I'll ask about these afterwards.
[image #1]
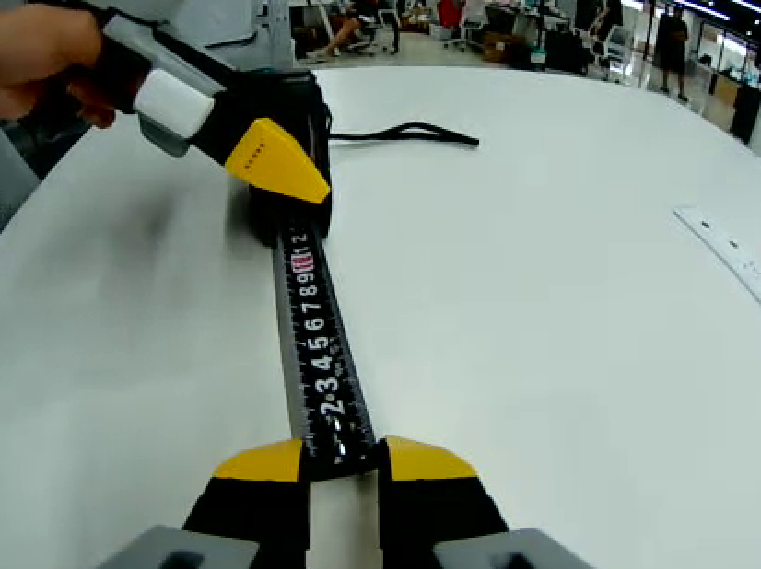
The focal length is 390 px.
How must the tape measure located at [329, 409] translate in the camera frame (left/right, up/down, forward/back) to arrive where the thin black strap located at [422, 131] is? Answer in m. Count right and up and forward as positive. [0.073, 0.164, 0.216]
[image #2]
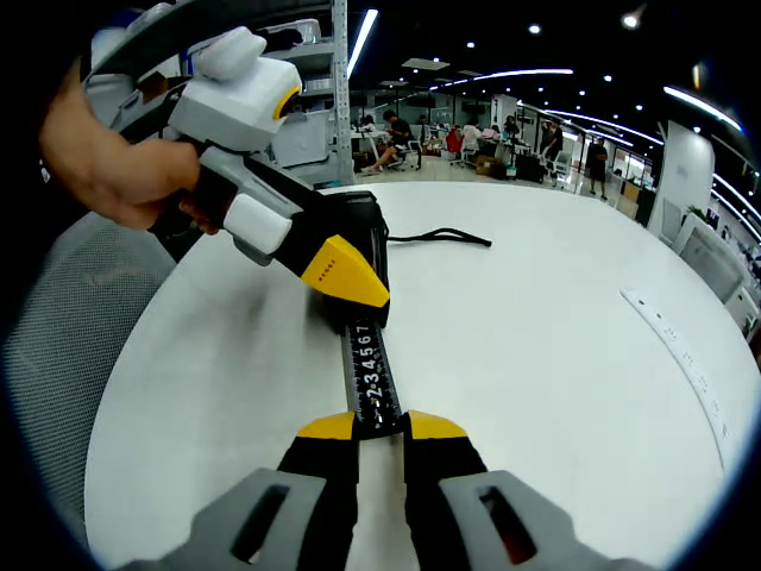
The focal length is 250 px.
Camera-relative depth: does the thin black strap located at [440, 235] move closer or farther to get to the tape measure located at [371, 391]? closer
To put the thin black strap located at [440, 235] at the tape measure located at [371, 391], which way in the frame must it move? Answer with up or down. down
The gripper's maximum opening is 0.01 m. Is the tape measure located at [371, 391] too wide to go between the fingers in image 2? yes
